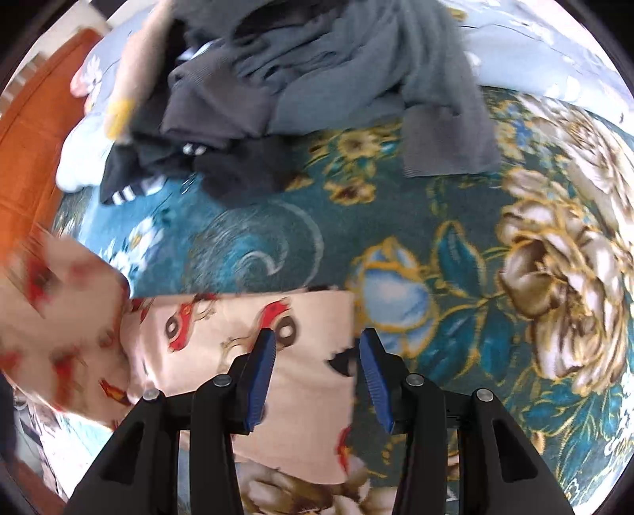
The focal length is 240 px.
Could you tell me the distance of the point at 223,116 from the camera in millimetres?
168

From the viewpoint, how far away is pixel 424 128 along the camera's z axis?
0.167m

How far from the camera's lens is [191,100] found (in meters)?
0.145

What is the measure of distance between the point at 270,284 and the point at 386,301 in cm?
9.3

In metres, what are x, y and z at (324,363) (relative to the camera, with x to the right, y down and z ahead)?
(0.006, 0.061, 0.152)

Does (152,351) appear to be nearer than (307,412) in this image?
No

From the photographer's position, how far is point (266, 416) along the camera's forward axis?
0.154 m

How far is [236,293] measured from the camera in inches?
8.05

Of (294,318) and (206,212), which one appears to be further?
(206,212)

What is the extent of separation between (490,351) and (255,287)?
0.635ft

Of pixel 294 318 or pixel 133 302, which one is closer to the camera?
pixel 294 318

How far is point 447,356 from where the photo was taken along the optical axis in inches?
5.72

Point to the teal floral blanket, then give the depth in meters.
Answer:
(455, 277), 0.157 meters

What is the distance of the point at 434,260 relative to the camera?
16.5 centimetres

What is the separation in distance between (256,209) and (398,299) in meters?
0.149

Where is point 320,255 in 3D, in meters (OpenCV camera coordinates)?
(0.004, -0.012, 0.192)

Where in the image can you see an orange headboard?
(28,158)

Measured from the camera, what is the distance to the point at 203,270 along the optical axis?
222 millimetres

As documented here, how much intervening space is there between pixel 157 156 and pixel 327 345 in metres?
0.268
